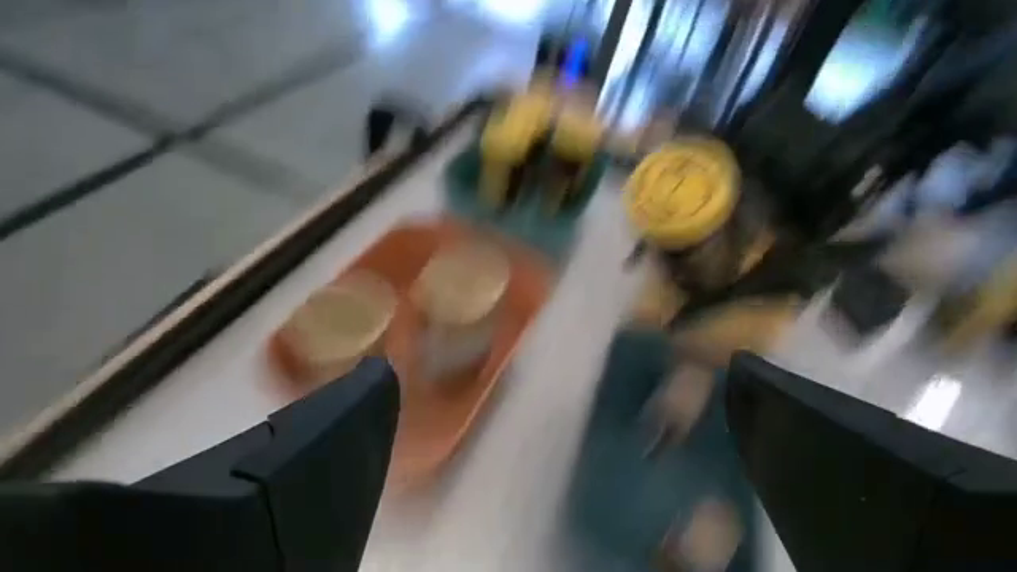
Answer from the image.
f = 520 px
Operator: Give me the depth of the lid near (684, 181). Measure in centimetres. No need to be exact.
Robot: 28 centimetres
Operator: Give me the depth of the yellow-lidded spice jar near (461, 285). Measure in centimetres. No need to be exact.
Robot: 35 centimetres
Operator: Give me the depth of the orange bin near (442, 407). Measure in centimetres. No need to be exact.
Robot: 40 centimetres
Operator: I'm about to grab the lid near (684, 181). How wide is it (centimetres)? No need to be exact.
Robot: 6 centimetres
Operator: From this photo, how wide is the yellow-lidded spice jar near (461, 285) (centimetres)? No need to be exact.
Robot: 6 centimetres
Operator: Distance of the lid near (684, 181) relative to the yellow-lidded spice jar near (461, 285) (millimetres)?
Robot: 154 millimetres
